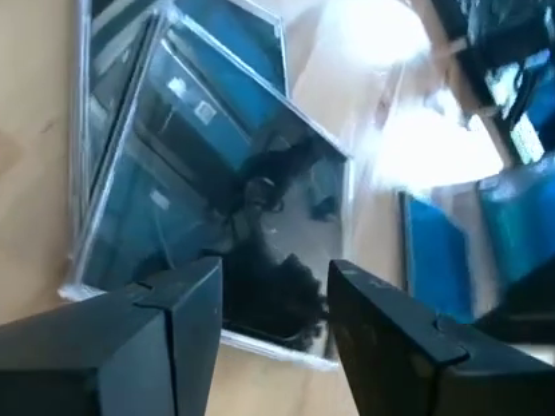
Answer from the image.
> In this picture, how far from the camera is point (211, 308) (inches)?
Depth: 3.4 inches.
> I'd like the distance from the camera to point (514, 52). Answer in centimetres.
Its depth is about 55.8 centimetres.
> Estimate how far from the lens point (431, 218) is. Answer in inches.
14.6 inches.
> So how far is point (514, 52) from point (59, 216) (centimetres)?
approx 58.8 centimetres
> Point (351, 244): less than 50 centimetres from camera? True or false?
True
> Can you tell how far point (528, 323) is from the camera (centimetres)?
I'd estimate 24.2 centimetres.
